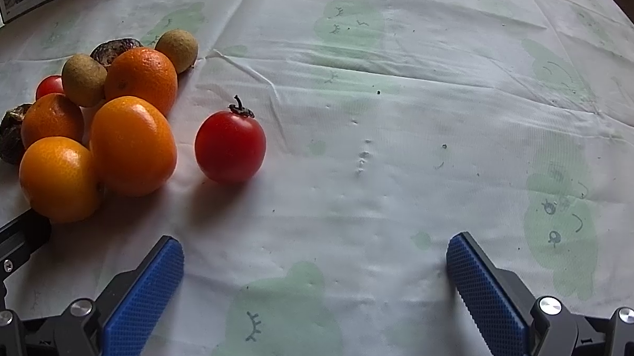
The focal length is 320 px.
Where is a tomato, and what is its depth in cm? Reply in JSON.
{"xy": [231, 138], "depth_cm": 11.9}
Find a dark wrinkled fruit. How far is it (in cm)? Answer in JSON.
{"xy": [105, 52], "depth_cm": 15.8}
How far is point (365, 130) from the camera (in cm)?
14.6
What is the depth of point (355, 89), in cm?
16.2
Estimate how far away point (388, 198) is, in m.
0.126
